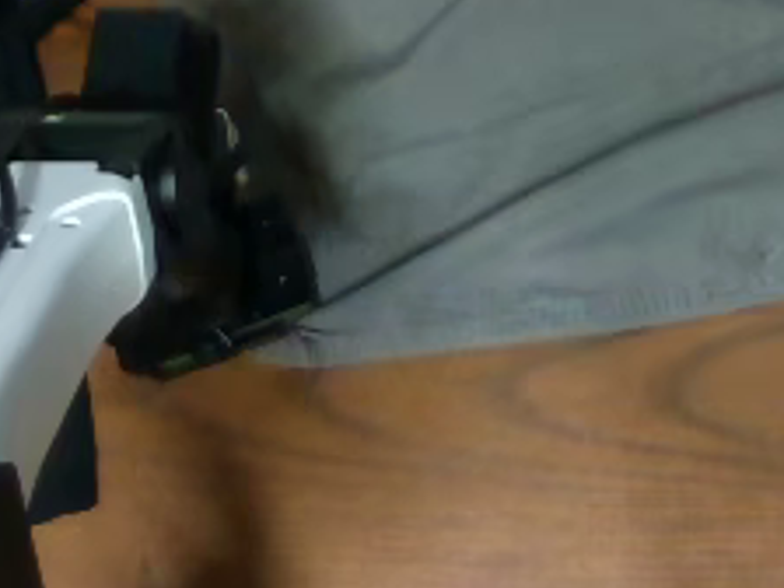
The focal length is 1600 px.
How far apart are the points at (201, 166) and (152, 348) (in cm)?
15.9
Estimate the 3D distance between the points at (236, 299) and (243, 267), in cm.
1.6
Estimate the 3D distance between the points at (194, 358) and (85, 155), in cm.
20.5
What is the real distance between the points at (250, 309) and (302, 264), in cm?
3.4
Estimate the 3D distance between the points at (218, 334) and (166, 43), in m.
0.159
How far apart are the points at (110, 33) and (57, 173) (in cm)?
12.4
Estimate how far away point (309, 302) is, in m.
0.785
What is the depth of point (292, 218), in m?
0.802
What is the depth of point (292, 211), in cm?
80.3
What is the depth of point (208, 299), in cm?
74.4
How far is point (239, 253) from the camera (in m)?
0.763
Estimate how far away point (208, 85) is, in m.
0.735
